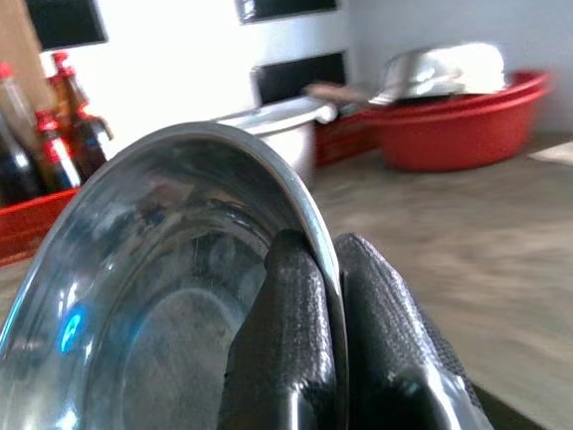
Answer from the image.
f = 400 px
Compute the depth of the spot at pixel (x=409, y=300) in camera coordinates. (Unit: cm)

7.0 centimetres.

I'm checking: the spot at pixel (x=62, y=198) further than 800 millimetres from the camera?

No.

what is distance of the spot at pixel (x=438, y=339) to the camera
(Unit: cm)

6.4 centimetres.

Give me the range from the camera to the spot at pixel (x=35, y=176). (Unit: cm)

59.4 centimetres.

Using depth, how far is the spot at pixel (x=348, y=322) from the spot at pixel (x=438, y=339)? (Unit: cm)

1.5 centimetres.

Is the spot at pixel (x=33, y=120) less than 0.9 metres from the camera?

Yes.

